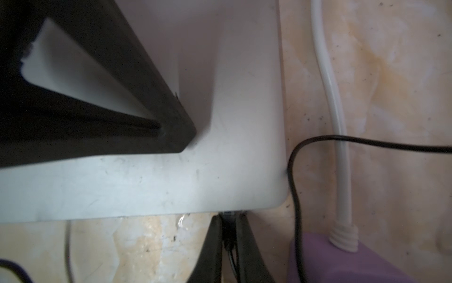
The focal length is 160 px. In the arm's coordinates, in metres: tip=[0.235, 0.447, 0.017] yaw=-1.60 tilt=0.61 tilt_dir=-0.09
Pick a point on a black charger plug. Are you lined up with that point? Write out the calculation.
Black charger plug: pixel (229, 230)
Where the gripper would land if lowered vertically: (228, 229)
Gap right in the image ≈ 0.001 m
Gap up in the image ≈ 0.000 m
Image right, in the arm's axes = (cos(yaw), sin(yaw)) = (cos(-1.60), sin(-1.60)) = (-0.029, -1.000)
Image up, in the arm's axes = (-sin(yaw), cos(yaw)) = (1.000, -0.029)
Move = gap right * image right + gap up * image up = 0.001 * (-0.029, -1.000) + 0.000 * (1.000, -0.029) = (0.000, -0.001) m
Goal = tip + move = (0.235, 0.447) + (0.000, -0.001) = (0.235, 0.446) m
Length of the move = sqrt(0.000^2 + (-0.001)^2) = 0.001 m
Lined up (within 0.02 m)? 0.001 < 0.02, so yes
